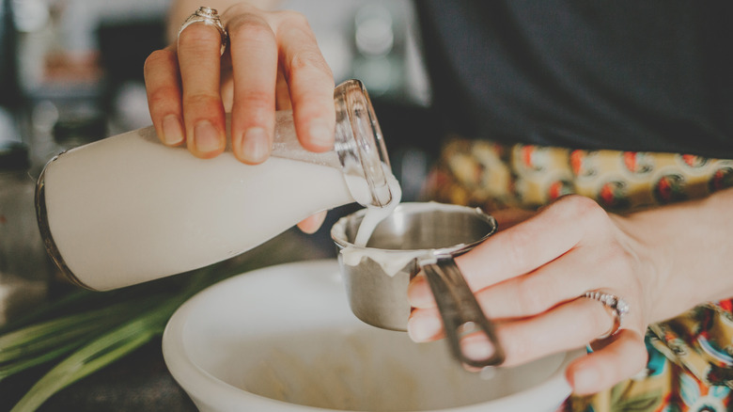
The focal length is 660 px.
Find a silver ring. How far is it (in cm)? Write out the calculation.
Pixel: (208, 21)
Endpoints: (192, 14), (228, 37)
Size in pixels = √((228 - 192)² + (37 - 14)²) = 43 px
True size ≈ 2.0 cm
Distance from the camera = focal length × true size / size in pixels = 660 × 2.0 / 43 = 30.7 cm
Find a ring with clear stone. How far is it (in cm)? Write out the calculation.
Pixel: (611, 308)
Endpoints: (601, 292), (619, 328)
Size in pixels = √((619 - 601)² + (328 - 292)²) = 40 px
True size ≈ 1.6 cm
Distance from the camera = focal length × true size / size in pixels = 660 × 1.6 / 40 = 26.4 cm
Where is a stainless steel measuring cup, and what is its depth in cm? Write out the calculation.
Pixel: (406, 261)
Endpoints: (338, 221), (502, 351)
Size in pixels = √((502 - 338)² + (351 - 221)²) = 209 px
True size ≈ 8.5 cm
Distance from the camera = focal length × true size / size in pixels = 660 × 8.5 / 209 = 26.8 cm
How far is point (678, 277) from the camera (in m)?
0.31
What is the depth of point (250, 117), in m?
0.24
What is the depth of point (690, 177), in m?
0.35
